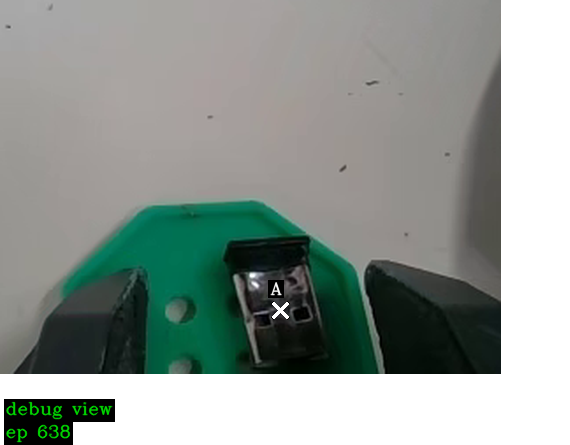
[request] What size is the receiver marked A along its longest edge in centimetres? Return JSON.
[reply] {"result_cm": 1.9}
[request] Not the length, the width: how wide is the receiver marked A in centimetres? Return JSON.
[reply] {"result_cm": 1.1}
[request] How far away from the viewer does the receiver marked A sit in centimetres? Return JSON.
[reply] {"result_cm": 10.4}
